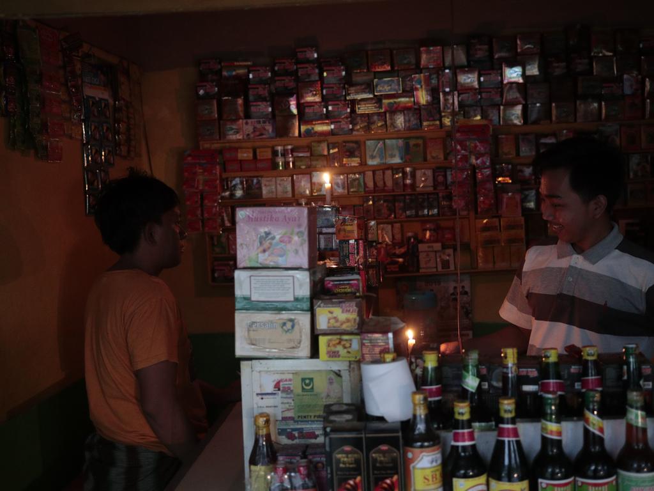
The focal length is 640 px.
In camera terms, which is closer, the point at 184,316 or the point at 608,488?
the point at 608,488

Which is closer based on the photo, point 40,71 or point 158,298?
point 158,298

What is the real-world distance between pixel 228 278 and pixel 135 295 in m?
3.05

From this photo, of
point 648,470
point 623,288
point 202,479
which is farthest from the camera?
point 623,288

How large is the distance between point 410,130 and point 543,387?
393 cm

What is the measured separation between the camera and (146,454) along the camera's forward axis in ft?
7.86

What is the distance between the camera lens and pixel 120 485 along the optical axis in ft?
7.86

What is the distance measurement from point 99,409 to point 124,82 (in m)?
3.33

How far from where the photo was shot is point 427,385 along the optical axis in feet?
4.92

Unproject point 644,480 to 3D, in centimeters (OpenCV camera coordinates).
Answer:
(67, 49, 134)

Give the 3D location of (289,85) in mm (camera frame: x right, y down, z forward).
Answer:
(-308, -1317, 5258)

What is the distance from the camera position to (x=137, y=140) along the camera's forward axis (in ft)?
17.4

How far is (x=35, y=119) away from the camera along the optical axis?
139 inches

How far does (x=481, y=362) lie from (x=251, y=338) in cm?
59

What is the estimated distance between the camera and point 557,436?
4.51 ft

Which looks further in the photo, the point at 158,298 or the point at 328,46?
the point at 328,46

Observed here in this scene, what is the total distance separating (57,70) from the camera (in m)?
3.85

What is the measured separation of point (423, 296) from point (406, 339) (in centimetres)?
345

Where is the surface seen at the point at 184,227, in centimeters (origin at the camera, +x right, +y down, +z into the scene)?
(-122, -16, 548)

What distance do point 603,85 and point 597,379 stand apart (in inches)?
166

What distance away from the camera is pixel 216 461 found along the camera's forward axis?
204cm

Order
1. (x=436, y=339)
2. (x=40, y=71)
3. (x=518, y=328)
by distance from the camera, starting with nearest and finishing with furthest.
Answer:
(x=518, y=328), (x=40, y=71), (x=436, y=339)

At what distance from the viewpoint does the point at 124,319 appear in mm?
2311
